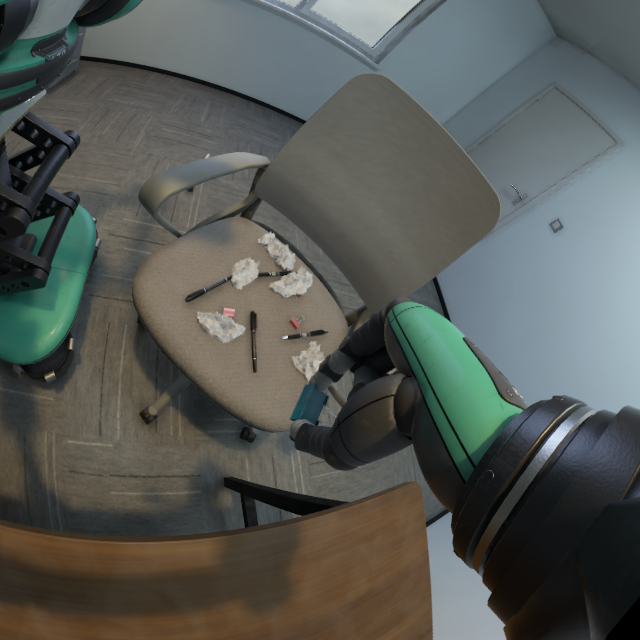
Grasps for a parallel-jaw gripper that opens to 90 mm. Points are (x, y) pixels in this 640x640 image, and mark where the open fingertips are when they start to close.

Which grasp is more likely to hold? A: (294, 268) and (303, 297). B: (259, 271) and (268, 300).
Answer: A

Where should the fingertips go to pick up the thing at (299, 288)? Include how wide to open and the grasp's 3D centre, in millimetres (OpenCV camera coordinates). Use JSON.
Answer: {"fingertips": [[293, 270], [302, 297]], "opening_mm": 81, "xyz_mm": [-58, -94, 737]}

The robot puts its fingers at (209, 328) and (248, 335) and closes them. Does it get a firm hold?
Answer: No

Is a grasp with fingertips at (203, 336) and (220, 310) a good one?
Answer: Yes

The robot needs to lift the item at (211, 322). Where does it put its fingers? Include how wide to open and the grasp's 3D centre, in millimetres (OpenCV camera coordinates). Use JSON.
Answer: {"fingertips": [[202, 339], [232, 314]], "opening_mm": 90, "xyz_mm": [-208, 14, 560]}

